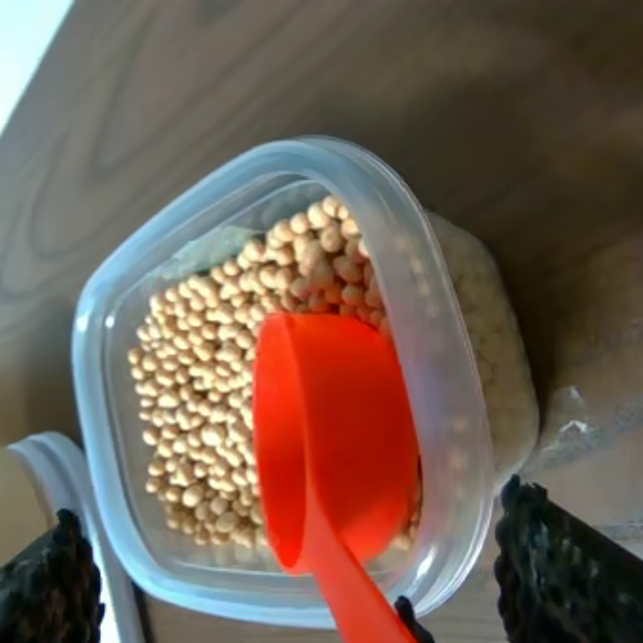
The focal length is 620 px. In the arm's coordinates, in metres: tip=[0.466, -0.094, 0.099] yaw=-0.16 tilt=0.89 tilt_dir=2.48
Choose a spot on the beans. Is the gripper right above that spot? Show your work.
Beans: pixel (209, 382)
Going straight down, the gripper lands at: (425, 508)
Gap right in the picture: about -0.104 m
Gap up in the picture: about 0.014 m
Picture right, in the arm's axes = (cos(yaw), sin(yaw)) = (cos(-0.16), sin(-0.16)) = (0.987, -0.159)
Picture up, in the arm's axes = (-sin(yaw), cos(yaw)) = (0.159, 0.987)
Move = gap right * picture right + gap up * picture up = -0.104 * (0.987, -0.159) + 0.014 * (0.159, 0.987) = (-0.100, 0.030) m
Target = tip + move = (0.466, -0.094) + (-0.100, 0.030) = (0.366, -0.064) m
Distance to move = sqrt((-0.100)^2 + 0.030^2) = 0.104 m
Lined up (within 0.02 m)? 0.104 >= 0.02, so no
